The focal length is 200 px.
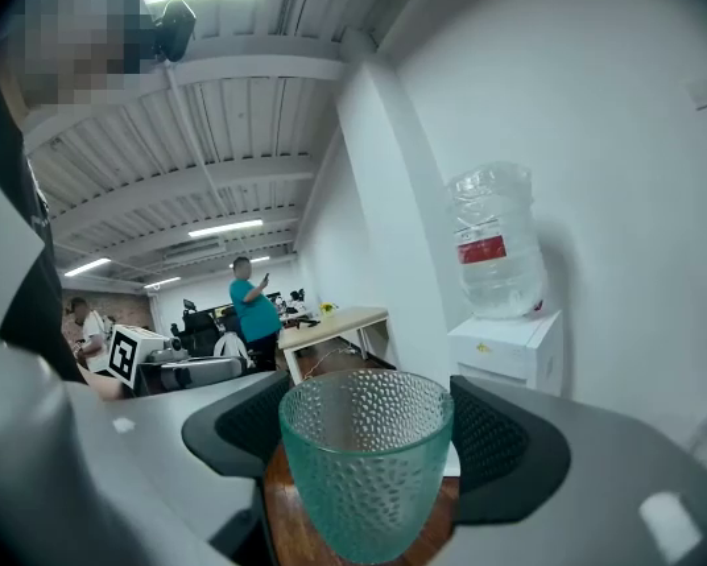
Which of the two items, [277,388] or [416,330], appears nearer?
[277,388]

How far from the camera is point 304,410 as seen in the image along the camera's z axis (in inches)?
3.17

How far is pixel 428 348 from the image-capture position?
41.30 inches

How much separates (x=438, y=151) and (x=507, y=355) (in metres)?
1.11

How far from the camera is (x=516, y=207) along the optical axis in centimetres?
40.0

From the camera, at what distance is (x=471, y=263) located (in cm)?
54.6

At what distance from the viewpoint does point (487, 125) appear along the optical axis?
0.66 m

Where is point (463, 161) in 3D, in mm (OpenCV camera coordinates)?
(564, -638, 846)

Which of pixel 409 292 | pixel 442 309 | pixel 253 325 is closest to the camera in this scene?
pixel 442 309

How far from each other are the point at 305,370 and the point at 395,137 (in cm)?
314.6

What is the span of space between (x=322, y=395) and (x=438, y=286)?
0.90 metres

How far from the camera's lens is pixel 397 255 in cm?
113.2

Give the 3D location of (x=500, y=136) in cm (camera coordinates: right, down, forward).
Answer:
(64.9, -66.8, 63.1)

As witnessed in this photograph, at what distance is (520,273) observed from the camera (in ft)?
1.39

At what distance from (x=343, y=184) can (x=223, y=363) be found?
2.33 meters

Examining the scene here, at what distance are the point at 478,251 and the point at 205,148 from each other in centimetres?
323.4

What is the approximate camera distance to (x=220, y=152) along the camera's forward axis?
218.9cm

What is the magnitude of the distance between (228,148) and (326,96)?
145.5cm

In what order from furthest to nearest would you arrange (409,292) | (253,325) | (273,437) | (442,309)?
(253,325) → (409,292) → (442,309) → (273,437)

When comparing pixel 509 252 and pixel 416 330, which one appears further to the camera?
pixel 416 330

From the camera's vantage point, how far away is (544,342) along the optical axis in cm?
36.2

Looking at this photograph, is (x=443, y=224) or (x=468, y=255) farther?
(x=443, y=224)

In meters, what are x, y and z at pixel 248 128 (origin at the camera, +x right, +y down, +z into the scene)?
(-1.334, -1.882, 1.959)
